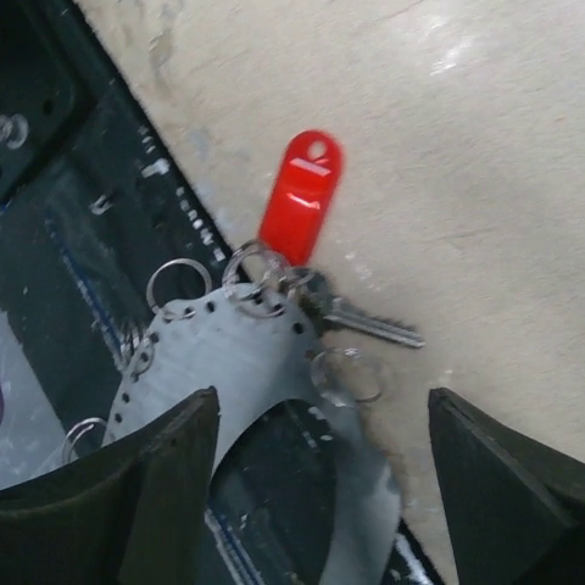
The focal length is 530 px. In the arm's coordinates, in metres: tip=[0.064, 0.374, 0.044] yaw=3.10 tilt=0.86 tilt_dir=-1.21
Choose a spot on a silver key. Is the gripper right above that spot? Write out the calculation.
Silver key: pixel (371, 323)
Going straight down, the gripper lands at: (363, 374)
Offset right in the image ≈ 0.003 m
Offset up in the image ≈ 0.017 m
Image right, in the arm's axes = (cos(yaw), sin(yaw)) = (cos(3.10), sin(3.10)) = (-0.999, 0.042)
Image up, in the arm's axes = (-sin(yaw), cos(yaw)) = (-0.042, -0.999)
Move = offset right × image right + offset up × image up = 0.003 × (-0.999, 0.042) + 0.017 × (-0.042, -0.999) = (-0.004, -0.017) m
New position = tip + move = (0.064, 0.374) + (-0.004, -0.017) = (0.060, 0.357) m
Distance to move = √((-0.004)² + (-0.017)²) = 0.017 m
Lined up (within 0.02 m)? 0.017 < 0.02, so yes
